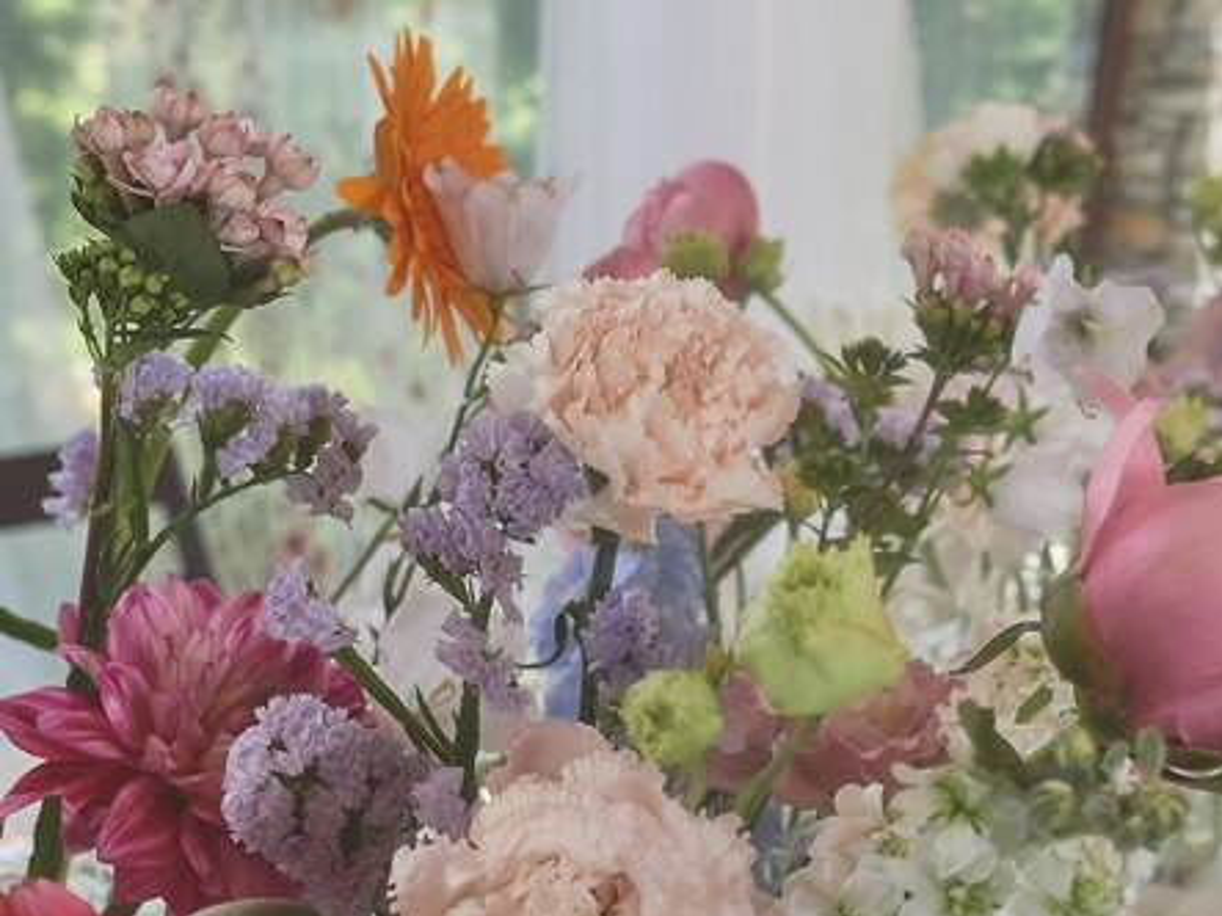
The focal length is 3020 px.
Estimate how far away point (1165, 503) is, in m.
0.628
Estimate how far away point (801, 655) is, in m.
0.593
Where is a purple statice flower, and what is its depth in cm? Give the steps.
Position in the image: (324, 804)
Endpoints: (274, 699), (373, 914)
Size in the image = √((373 − 274)² + (914 − 699)²) = 237 px
Physical size ≈ 5.0 cm
Depth = focal length × physical size ÷ size in the image = 3020 × 5.0 ÷ 237 = 63.7 cm
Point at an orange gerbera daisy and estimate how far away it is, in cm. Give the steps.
Position in the image: (406, 194)
Endpoints: (412, 34), (451, 360)
Size in the image = √((451 − 412)² + (360 − 34)²) = 328 px
Physical size ≈ 8.1 cm
Depth = focal length × physical size ÷ size in the image = 3020 × 8.1 ÷ 328 = 74.6 cm
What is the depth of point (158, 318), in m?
0.647
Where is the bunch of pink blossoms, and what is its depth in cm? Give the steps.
Position in the image: (202, 169)
Endpoints: (78, 120), (304, 219)
Size in the image = √((304 − 78)² + (219 − 120)²) = 247 px
Physical size ≈ 5.2 cm
Depth = focal length × physical size ÷ size in the image = 3020 × 5.2 ÷ 247 = 63.6 cm
